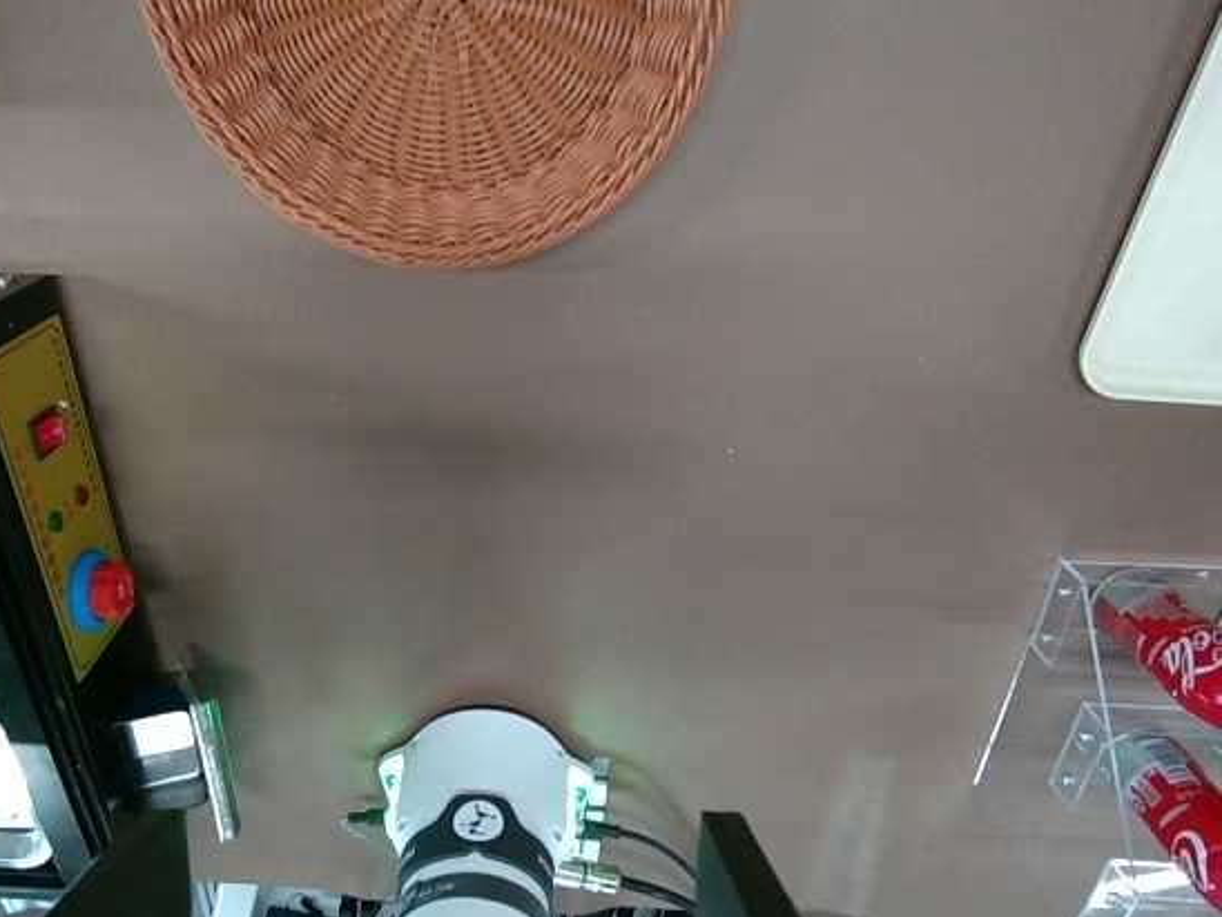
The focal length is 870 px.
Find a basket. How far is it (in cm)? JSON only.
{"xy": [438, 114], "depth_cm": 48.3}
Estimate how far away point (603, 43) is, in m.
0.464
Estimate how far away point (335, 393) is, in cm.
58.9
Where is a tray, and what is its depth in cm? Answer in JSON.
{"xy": [1167, 268], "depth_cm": 51.9}
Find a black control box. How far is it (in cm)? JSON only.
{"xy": [52, 514], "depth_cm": 55.0}
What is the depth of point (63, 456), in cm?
56.1
